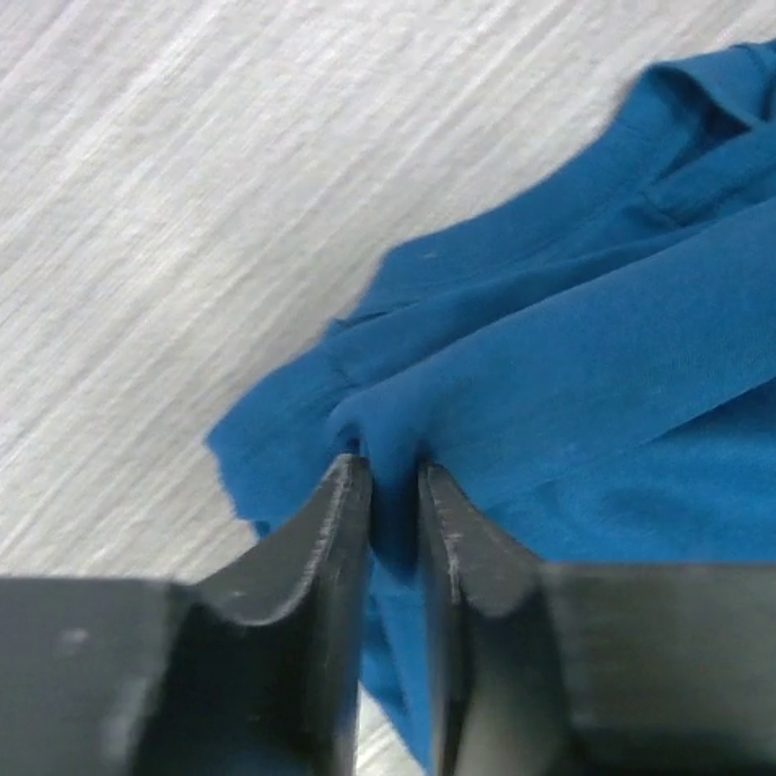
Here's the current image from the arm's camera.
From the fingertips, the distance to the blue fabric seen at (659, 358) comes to 0.067 meters.
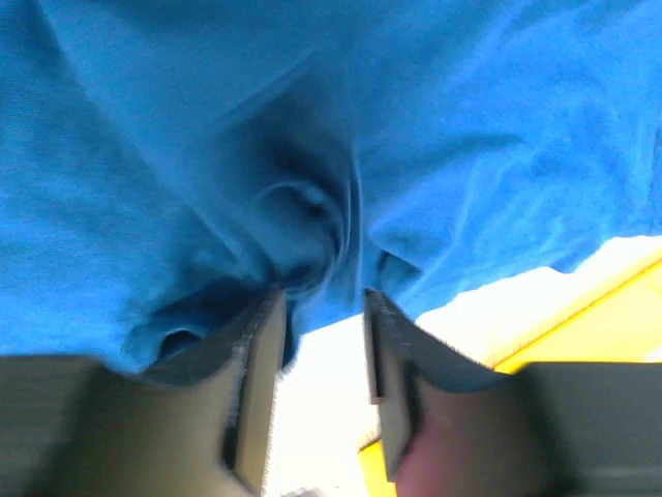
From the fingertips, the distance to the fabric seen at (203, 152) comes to 0.065 meters.
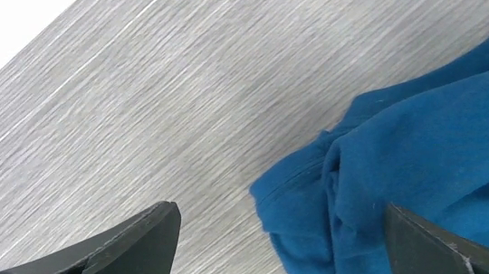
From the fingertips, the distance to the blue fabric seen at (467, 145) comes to 0.081 meters.
